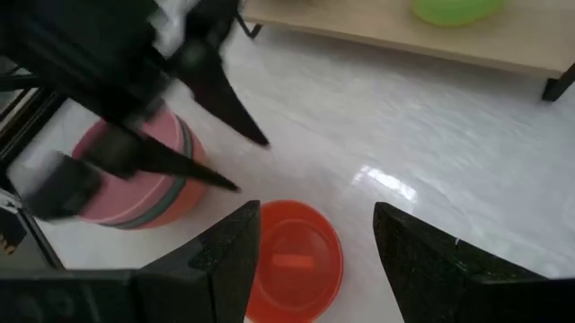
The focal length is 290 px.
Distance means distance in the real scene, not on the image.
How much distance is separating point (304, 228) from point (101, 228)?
31.8 cm

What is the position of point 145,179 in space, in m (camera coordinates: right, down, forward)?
(-0.154, 0.018, 0.306)

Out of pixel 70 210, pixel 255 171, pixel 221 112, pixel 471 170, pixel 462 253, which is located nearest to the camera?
pixel 462 253

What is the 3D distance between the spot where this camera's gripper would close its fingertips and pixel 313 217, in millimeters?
216

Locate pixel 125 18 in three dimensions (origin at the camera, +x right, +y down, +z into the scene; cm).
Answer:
(-8.5, -7.4, 14.7)

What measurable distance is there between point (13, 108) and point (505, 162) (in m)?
0.853

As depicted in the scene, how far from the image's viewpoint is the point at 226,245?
7.0cm

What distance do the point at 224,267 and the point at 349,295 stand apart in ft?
0.860

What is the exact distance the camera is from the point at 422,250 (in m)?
0.071

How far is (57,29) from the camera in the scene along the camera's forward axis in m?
0.133

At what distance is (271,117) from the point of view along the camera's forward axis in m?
0.403

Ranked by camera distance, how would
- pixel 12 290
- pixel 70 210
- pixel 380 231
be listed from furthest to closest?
pixel 70 210 → pixel 380 231 → pixel 12 290

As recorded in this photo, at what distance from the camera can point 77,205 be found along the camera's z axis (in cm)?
17.0

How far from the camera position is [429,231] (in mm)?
77

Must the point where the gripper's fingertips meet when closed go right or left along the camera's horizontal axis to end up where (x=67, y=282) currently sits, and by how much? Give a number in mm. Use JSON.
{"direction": "left", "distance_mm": 37}

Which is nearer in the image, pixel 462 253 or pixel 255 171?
pixel 462 253

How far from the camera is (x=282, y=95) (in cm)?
41.0

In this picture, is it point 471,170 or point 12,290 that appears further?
point 471,170

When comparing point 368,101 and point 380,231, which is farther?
point 368,101

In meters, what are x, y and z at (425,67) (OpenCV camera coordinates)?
(0.164, -0.116, 0.353)

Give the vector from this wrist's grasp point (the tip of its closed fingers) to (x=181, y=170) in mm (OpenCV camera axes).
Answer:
(-84, -13, 85)

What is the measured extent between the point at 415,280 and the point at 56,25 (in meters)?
0.178

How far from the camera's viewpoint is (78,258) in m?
0.427

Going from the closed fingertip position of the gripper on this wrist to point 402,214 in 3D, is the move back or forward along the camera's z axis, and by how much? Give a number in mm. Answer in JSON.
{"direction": "back", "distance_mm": 19}

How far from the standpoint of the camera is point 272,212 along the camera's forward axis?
33.1cm

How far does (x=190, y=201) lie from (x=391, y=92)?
0.275 meters

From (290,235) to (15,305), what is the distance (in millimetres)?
302
